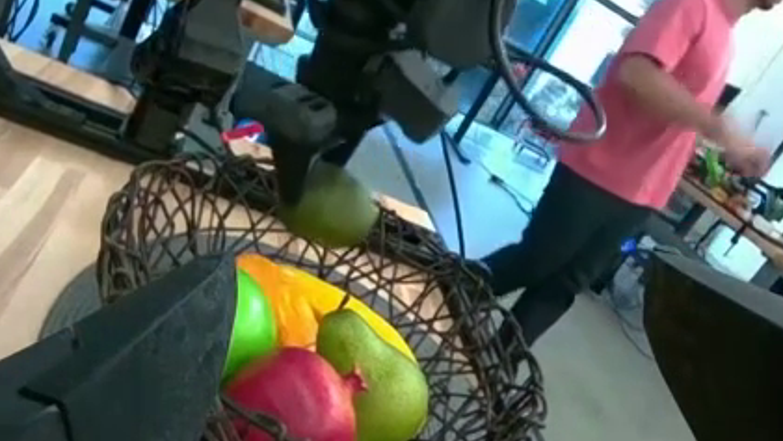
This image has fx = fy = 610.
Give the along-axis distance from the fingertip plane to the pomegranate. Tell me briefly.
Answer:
17.7 cm ahead.
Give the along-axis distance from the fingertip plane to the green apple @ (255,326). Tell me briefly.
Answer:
22.5 cm ahead.
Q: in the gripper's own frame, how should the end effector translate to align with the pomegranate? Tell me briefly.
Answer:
Move 6.9 cm to the left and 16.9 cm down.
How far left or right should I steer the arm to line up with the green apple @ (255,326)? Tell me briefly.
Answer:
Approximately 9.7 cm to the left.
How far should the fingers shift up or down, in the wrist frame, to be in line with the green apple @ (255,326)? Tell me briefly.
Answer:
Around 16.2 cm down, I think.
